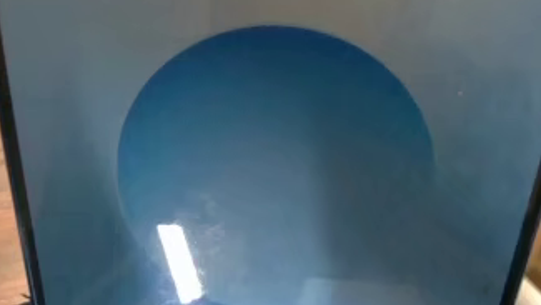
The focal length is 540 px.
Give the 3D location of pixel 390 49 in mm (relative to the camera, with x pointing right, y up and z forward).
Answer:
(16, 14, 71)

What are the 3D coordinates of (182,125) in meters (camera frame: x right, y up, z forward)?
(-0.012, 0.004, 0.076)

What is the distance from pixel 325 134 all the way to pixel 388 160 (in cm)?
1.0

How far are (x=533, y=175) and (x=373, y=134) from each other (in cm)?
2.4

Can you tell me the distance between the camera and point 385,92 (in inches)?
2.91

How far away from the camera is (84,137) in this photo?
7.7 centimetres

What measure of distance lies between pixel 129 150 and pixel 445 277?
52 mm

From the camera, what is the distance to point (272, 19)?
0.071 metres

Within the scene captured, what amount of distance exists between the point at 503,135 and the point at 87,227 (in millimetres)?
62

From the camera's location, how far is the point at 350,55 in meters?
0.072

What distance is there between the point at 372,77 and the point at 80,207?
0.046m

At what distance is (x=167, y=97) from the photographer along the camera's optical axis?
0.075 metres

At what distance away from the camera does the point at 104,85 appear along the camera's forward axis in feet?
0.243

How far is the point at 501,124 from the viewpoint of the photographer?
0.245ft

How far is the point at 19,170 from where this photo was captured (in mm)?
78

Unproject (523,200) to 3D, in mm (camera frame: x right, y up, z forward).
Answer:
(37, -7, 79)

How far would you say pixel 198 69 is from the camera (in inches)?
2.89
